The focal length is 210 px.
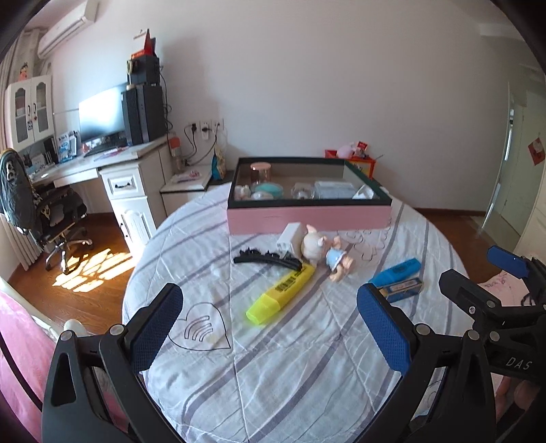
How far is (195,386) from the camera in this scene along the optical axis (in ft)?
0.46

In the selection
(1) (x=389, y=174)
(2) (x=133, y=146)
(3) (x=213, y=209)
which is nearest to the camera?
(3) (x=213, y=209)

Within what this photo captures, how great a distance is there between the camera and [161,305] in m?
0.08

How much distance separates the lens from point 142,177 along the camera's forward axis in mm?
973

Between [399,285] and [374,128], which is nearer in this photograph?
[399,285]

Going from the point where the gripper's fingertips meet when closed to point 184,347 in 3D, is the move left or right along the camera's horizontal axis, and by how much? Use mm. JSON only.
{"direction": "left", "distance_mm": 84}

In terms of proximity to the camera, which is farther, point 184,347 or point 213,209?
point 213,209

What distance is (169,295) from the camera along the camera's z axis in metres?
0.09

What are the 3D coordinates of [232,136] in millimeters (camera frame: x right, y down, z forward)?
(-257, -626, 1400)

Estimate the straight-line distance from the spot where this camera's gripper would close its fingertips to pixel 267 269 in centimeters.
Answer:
14.5

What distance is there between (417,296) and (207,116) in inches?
59.97

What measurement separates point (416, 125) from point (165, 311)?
6.706 feet

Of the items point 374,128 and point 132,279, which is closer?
point 132,279

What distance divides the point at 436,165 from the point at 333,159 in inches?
73.49

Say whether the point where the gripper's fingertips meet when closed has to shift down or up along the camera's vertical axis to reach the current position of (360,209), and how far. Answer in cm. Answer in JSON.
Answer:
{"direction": "up", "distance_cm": 5.9}

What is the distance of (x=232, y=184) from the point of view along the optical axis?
1.210 feet

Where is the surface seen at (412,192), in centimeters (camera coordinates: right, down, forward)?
(141.5, -31.6, 169.8)

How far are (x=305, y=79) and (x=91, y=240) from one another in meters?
2.14

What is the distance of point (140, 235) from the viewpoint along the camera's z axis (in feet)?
3.87

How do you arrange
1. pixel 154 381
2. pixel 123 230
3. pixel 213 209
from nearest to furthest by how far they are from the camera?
pixel 154 381 < pixel 213 209 < pixel 123 230

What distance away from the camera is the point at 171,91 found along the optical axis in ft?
3.84

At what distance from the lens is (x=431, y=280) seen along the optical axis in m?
0.23

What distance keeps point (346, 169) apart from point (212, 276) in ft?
1.42

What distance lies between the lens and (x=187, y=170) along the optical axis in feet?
4.60

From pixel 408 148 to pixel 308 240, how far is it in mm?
1818

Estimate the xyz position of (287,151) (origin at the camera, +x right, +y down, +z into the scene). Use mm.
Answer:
(143, -536, 1480)

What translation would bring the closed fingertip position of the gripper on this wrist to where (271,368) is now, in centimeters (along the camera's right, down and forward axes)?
(0.4, 9.8, 3.0)
